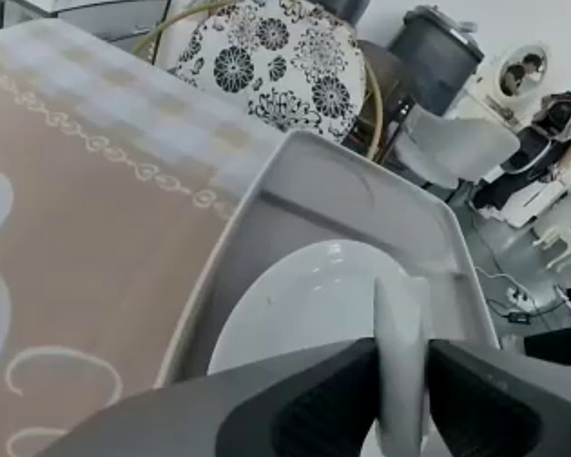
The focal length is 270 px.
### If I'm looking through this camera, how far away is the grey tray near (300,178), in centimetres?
Approximately 24.4cm.

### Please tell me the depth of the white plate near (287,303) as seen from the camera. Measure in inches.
Approximately 6.4in.

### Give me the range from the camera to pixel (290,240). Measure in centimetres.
Approximately 20.2cm.

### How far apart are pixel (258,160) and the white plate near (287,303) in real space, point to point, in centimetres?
Approximately 14.9cm.

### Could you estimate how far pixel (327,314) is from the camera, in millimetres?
Approximately 176mm.

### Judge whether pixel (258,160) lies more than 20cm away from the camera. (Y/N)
Y.

